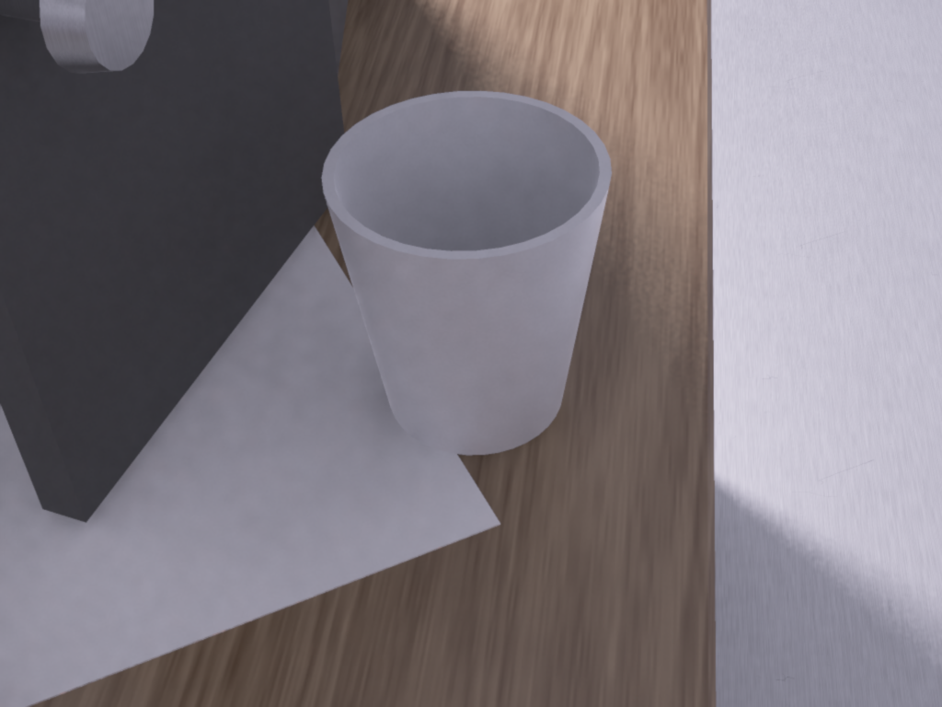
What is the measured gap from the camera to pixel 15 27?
0.275 meters

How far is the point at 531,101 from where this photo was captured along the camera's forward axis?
349mm

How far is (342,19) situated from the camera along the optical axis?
0.537 meters

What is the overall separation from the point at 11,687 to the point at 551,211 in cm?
18.6

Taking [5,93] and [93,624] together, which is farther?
[93,624]

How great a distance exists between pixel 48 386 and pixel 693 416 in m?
0.177

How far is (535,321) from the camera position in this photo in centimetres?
32.5

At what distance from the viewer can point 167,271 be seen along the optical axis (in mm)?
355

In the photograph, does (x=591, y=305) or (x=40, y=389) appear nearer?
(x=40, y=389)

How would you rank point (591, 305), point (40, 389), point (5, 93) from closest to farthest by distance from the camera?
point (5, 93) < point (40, 389) < point (591, 305)

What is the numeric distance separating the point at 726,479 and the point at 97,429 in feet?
3.241

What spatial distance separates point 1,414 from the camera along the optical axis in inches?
14.98

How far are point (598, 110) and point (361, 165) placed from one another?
0.170 metres

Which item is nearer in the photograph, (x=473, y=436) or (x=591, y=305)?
(x=473, y=436)

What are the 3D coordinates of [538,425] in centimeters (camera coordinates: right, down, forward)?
(1.9, 2.0, 36.3)

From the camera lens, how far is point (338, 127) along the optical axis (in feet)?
1.440

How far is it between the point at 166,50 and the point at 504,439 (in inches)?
5.39

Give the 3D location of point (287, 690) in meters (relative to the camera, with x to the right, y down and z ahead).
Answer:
(-0.044, 0.081, 0.309)

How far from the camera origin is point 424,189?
365mm

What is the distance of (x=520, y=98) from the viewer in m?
0.350

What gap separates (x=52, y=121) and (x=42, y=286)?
0.039 metres

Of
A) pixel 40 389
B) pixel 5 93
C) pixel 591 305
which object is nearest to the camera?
pixel 5 93

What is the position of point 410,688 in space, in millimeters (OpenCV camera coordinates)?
(-14, 80, 309)
